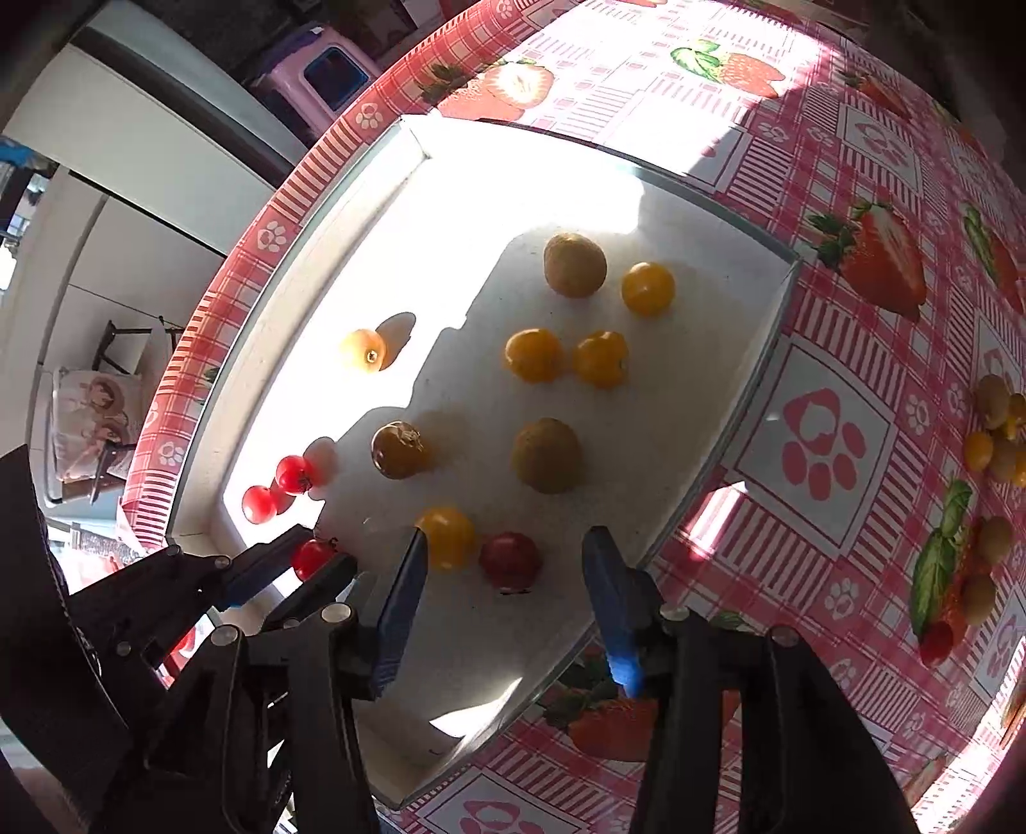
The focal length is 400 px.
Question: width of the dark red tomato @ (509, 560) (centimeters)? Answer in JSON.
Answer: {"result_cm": 2.3}

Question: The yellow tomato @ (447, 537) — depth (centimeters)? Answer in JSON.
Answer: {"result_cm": 14.2}

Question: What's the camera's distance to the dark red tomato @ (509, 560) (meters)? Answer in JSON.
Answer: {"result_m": 0.134}

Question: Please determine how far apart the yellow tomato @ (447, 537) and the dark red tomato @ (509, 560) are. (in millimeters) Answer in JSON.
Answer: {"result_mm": 25}

